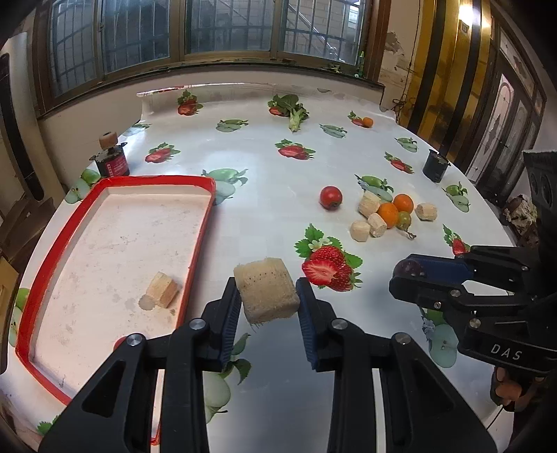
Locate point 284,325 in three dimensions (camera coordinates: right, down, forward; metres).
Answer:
(0.015, 0.088, 0.180)

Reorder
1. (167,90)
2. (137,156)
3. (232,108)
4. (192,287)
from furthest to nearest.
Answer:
1. (232,108)
2. (167,90)
3. (137,156)
4. (192,287)

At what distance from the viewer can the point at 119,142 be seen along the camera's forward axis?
39.2 cm

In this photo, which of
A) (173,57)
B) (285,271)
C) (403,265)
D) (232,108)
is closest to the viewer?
(285,271)

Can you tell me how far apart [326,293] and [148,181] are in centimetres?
27.8

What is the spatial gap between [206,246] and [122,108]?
1544 millimetres

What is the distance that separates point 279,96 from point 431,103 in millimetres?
1238

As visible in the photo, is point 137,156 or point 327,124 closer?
point 137,156

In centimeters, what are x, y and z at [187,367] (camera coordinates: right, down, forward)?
(-2.6, 4.5, 5.5)

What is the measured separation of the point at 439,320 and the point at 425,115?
1527mm

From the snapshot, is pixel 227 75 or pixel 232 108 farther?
pixel 227 75

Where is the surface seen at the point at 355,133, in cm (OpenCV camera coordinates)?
(24.4, -26.2, 51.7)

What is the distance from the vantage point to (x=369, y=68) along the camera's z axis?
3.315 ft

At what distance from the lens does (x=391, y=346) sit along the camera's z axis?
63 mm

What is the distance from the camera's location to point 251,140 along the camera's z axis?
16.64 inches

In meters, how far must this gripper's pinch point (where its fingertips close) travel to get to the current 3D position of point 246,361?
0.082

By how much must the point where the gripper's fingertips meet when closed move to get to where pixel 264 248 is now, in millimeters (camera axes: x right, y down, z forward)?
(-3, -13, 108)

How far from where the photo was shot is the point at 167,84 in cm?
104.0

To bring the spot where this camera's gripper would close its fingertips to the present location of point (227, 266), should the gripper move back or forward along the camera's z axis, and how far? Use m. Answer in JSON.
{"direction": "forward", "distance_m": 0.088}

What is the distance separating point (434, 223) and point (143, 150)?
0.594 meters

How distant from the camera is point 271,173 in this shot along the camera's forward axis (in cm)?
34.1

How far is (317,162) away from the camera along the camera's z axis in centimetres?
37.8

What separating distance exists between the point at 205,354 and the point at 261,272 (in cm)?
5.5

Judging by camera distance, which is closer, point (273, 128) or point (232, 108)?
point (273, 128)

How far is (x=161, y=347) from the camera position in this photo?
6.7cm

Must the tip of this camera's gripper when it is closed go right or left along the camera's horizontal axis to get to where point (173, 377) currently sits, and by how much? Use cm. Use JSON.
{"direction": "left", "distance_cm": 2.9}

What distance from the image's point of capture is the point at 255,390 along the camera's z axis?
0.452 ft
